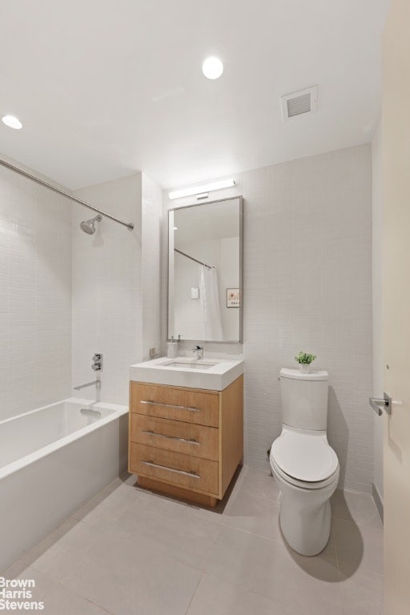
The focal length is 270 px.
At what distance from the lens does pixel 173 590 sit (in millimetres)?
1210

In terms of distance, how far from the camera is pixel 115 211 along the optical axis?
2.43 meters

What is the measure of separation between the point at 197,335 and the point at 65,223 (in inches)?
64.6

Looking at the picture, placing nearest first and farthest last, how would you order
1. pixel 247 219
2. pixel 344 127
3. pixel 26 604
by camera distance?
pixel 26 604, pixel 344 127, pixel 247 219

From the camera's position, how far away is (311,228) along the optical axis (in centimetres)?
205

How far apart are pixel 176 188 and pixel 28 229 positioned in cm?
132

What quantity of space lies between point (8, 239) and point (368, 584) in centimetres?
299

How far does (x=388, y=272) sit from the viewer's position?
82cm

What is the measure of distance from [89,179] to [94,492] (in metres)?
2.51

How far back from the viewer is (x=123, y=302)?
2354mm

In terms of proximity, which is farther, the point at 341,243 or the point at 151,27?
the point at 341,243

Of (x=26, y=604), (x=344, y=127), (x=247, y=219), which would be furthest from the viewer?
(x=247, y=219)

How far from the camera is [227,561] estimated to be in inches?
53.4

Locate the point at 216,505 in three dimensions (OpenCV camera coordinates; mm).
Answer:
(75, 1283, 1757)

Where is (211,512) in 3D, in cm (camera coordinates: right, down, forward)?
(4, 128, 169)

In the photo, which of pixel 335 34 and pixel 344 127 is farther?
pixel 344 127

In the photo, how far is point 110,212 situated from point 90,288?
2.36 ft

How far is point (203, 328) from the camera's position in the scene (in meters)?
2.36

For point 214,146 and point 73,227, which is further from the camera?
point 73,227

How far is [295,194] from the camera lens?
83.1 inches

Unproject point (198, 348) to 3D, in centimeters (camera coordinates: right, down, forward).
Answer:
(-5, 34, 225)

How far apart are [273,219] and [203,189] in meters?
0.67

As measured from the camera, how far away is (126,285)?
2.35 m
